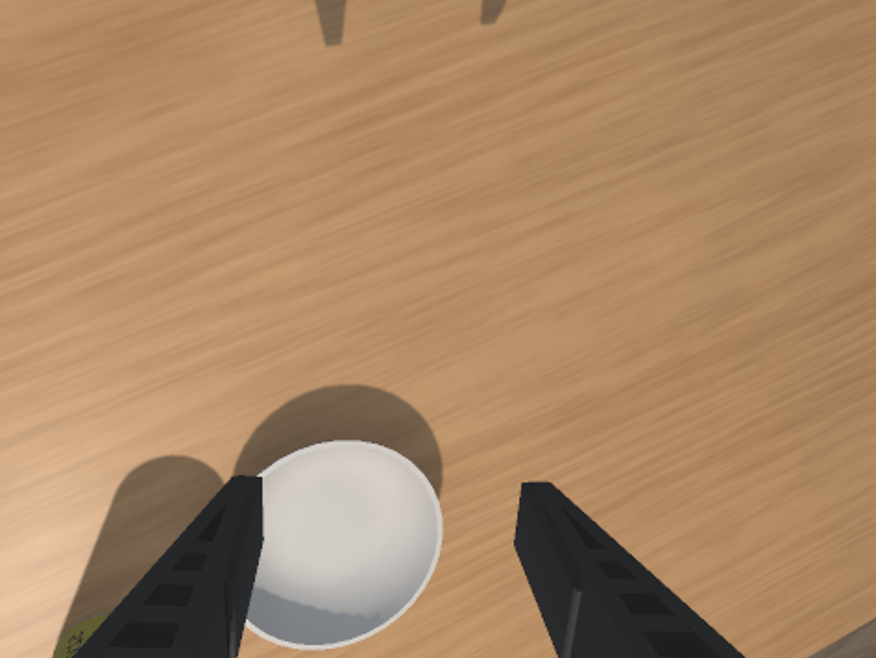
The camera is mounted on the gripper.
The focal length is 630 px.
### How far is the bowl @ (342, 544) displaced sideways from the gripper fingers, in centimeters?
1.4 cm to the left

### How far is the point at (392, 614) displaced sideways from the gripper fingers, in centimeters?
1.4 cm to the right

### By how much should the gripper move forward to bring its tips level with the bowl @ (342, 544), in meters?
0.182 m

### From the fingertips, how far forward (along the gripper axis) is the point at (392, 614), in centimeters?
16.1 cm

